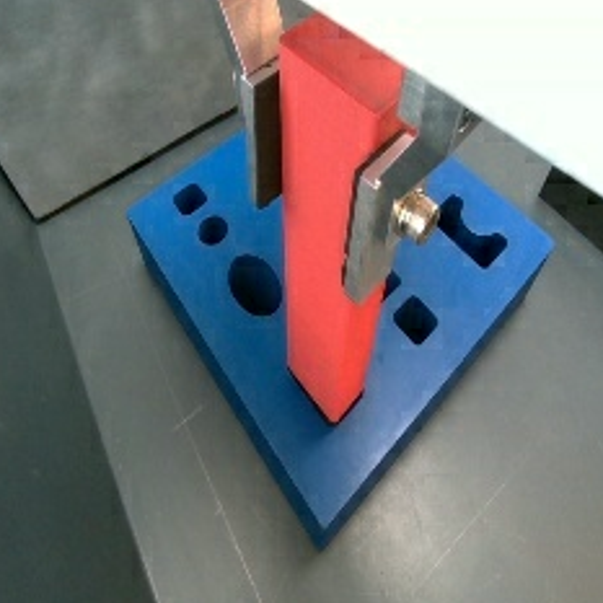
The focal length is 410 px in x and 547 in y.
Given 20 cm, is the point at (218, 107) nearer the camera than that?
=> no
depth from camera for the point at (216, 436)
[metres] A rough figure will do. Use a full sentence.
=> The point at (216, 436) appears at a camera distance of 0.28 m.
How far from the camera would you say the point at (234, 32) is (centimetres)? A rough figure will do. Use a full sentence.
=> From the viewpoint of this photo, the point at (234, 32) is 13 cm away.
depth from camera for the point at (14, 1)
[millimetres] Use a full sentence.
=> The depth of the point at (14, 1) is 345 mm.
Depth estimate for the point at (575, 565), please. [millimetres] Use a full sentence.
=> The point at (575, 565) sits 248 mm from the camera.
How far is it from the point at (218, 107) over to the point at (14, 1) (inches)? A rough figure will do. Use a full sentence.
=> A straight line from the point at (218, 107) to the point at (14, 1) would be 7 in long.
